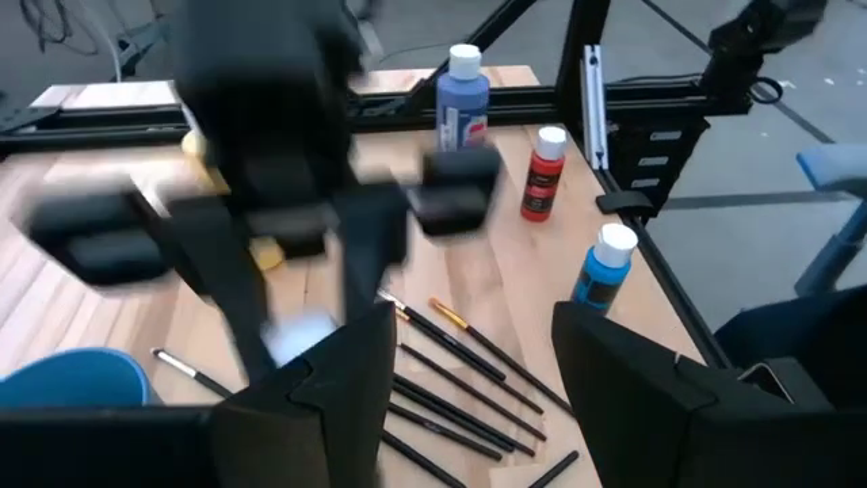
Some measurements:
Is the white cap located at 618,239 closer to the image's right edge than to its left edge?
yes

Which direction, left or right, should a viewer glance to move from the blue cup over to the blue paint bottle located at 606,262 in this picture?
right

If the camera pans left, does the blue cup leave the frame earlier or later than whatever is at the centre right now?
later

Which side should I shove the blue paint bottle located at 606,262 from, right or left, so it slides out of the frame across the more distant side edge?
right

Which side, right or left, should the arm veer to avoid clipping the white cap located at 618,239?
left

